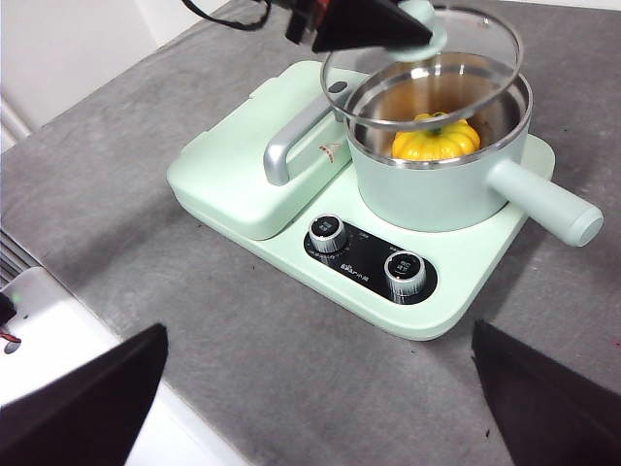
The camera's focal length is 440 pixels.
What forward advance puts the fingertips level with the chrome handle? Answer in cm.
Approx. 31.4 centimetres.
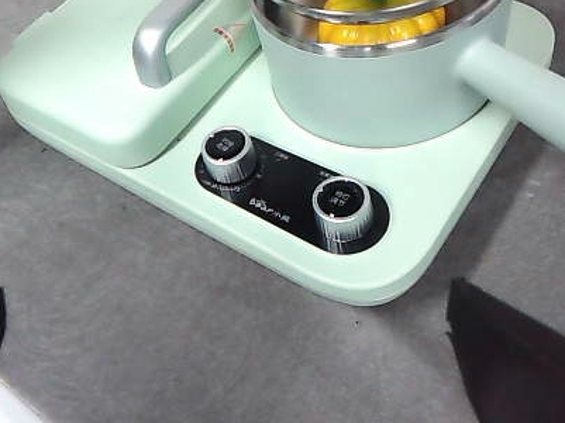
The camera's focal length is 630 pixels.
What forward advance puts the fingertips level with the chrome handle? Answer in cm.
Approx. 31.5 centimetres.
